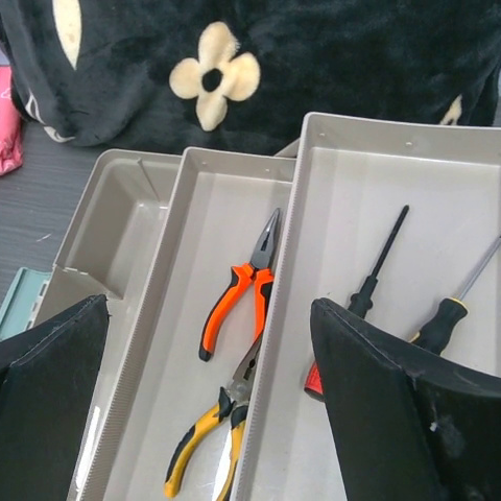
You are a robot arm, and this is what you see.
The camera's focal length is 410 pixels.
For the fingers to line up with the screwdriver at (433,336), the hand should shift 15cm to the right.
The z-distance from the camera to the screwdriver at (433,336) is 27cm.
